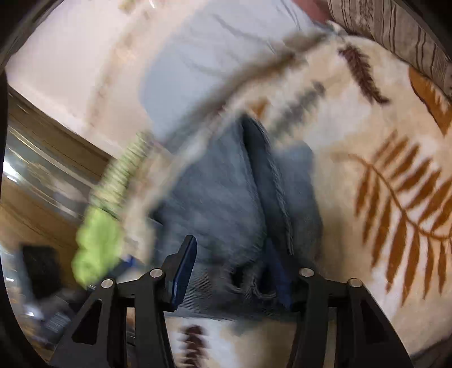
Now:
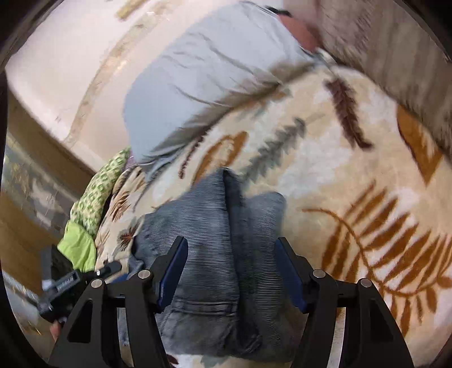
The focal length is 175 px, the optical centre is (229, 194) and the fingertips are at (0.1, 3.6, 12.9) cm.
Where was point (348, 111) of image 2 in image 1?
[363, 73]
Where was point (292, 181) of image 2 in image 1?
[318, 136]
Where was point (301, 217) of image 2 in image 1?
[330, 164]
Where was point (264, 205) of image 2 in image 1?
[292, 160]
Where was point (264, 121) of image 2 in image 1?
[283, 87]
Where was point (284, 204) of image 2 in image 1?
[312, 154]
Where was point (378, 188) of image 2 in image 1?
[400, 137]
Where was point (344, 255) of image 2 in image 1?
[376, 197]
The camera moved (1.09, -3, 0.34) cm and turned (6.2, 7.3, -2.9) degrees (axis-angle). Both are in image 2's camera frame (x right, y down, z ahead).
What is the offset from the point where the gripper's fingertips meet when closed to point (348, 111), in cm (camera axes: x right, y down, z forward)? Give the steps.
Match in image 1: (363, 73)
Lens distortion: too large to triangulate
Depth by eye ≈ 20.0 cm
Right of the camera ≈ 18.4 cm
Down from the camera ≈ -12.8 cm
Offset = (right, down, depth) − fingertips = (18.4, -12.8, 20.0) − (0.1, 3.6, 12.9) = (18.3, -16.4, 7.1) cm
Between the fingers? no
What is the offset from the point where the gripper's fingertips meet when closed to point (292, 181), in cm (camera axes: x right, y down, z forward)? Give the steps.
Match in image 1: (318, 136)
Lens distortion: too large to triangulate
Depth by eye ≈ 20.3 cm
Right of the camera ≈ 7.7 cm
Down from the camera ≈ -1.6 cm
Offset = (right, down, depth) − fingertips = (7.7, -1.6, 20.3) − (0.1, 3.6, 12.9) = (7.6, -5.2, 7.4) cm
Between the fingers? no
